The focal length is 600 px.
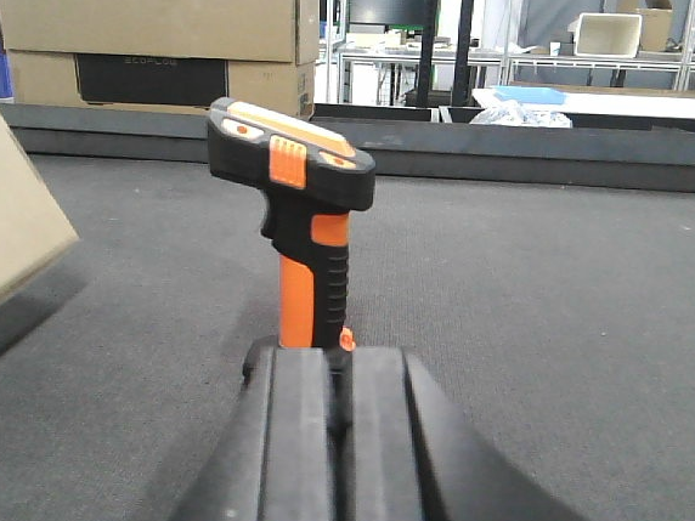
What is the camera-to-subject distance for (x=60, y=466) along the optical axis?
13.10 inches

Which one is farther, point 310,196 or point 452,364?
point 452,364

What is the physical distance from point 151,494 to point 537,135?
0.75 meters

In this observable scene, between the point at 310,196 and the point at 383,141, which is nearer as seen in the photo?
the point at 310,196

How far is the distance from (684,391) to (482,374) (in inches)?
5.19

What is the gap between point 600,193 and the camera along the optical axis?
87.0cm

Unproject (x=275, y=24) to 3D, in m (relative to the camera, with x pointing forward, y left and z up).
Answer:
(0.909, 0.111, 0.363)

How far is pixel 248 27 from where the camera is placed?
35.90 inches

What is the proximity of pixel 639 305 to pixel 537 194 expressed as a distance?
344 millimetres

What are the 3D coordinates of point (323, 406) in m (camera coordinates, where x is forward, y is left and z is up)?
(0.095, 0.004, -0.023)

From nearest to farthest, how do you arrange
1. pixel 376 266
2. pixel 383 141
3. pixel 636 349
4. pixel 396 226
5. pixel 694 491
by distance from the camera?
pixel 694 491 → pixel 636 349 → pixel 376 266 → pixel 396 226 → pixel 383 141

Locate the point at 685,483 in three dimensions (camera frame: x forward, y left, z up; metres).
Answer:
(0.339, -0.183, -0.121)

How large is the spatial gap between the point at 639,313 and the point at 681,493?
8.60 inches

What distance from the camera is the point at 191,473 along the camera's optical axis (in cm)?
33.2

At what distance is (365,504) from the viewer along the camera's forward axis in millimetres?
77

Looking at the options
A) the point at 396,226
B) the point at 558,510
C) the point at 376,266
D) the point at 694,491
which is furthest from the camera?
the point at 396,226

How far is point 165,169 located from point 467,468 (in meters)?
0.92

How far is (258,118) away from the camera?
342 mm

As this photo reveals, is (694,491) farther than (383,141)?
No

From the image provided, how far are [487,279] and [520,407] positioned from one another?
20.0cm

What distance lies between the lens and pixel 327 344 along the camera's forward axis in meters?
0.39

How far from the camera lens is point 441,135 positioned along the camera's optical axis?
35.77 inches

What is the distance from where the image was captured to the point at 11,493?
0.31 metres
